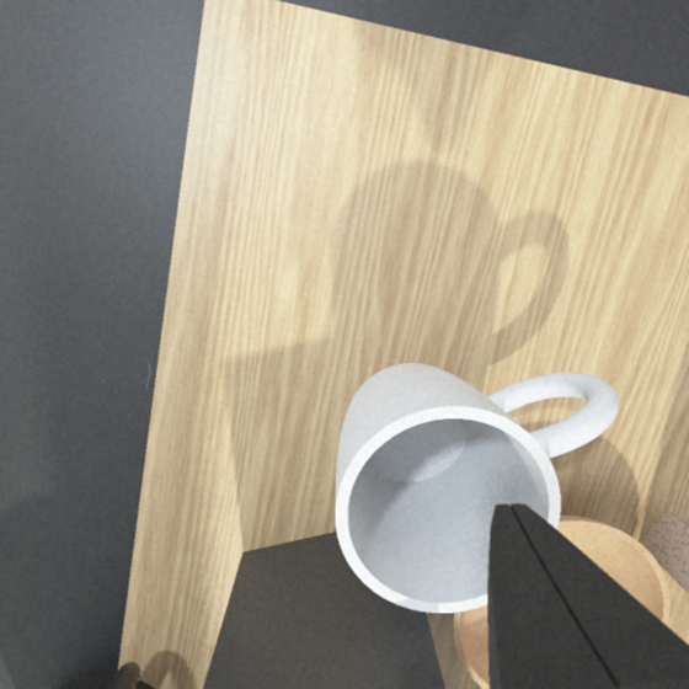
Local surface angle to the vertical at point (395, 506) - 6°
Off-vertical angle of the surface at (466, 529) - 3°
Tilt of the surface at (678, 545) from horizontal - 90°
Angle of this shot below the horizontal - 78°
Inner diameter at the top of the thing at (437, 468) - 2.6 in
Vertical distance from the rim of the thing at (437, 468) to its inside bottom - 3.0 in
